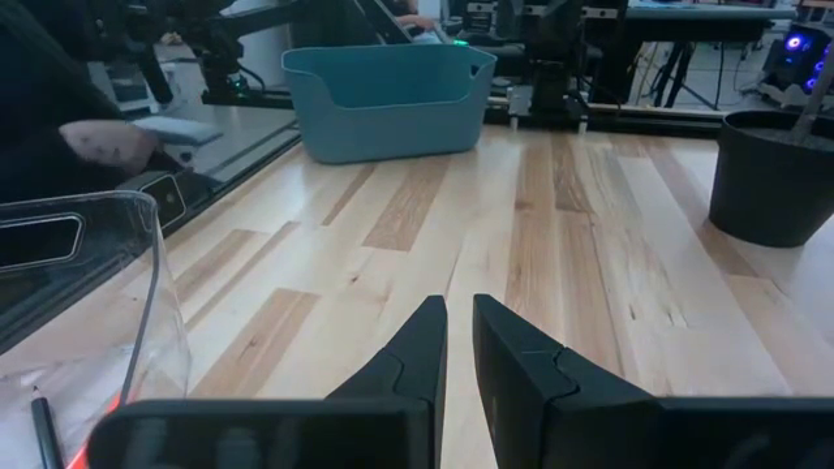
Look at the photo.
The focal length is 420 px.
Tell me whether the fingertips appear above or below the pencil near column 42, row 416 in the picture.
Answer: Above
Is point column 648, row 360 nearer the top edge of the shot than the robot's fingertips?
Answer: No
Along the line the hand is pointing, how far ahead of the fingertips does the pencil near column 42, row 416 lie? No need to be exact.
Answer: Around 9 cm
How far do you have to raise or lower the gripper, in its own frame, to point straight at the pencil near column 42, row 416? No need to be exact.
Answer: Down by 12 cm
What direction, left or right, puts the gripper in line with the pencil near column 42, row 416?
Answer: Left
